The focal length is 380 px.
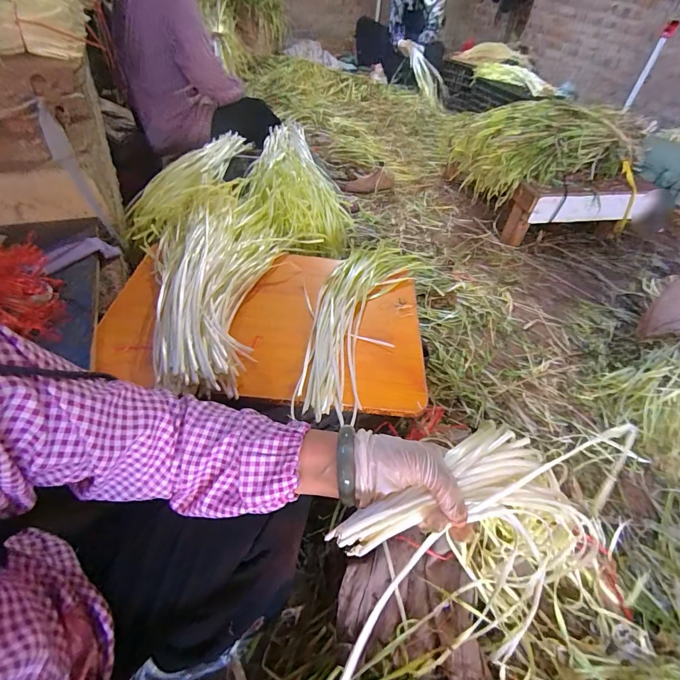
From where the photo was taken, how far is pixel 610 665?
0.559 metres

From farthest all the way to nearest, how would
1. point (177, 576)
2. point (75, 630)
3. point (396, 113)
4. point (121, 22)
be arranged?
point (396, 113), point (121, 22), point (177, 576), point (75, 630)

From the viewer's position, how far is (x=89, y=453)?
0.981ft

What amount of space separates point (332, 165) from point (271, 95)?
1051 mm

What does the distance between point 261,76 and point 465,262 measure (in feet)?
5.988

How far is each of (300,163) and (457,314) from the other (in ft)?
2.235

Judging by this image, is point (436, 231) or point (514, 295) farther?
point (436, 231)

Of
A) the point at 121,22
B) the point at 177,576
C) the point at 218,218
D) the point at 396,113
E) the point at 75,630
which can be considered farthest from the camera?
the point at 396,113

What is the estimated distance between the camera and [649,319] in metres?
1.120

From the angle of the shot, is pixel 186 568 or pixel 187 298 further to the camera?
pixel 187 298

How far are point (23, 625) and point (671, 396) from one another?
1227 mm

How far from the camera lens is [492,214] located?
1642 millimetres

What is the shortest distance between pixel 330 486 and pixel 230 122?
149.1 centimetres

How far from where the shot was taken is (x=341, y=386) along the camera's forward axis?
634 millimetres

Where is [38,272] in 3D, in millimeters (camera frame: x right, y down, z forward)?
(-543, -121, 679)

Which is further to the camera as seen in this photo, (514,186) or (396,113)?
(396,113)

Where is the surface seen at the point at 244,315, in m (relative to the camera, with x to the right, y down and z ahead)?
(-0.188, -0.048, 0.742)

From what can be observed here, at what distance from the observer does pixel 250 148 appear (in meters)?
1.271

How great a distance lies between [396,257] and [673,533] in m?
0.835

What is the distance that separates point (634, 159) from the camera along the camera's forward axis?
1.502m

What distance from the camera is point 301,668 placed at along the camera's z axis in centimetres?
55.1

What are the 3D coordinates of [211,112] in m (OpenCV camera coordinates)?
(-0.480, -0.851, 1.409)

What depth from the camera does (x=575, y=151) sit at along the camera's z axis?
4.555ft
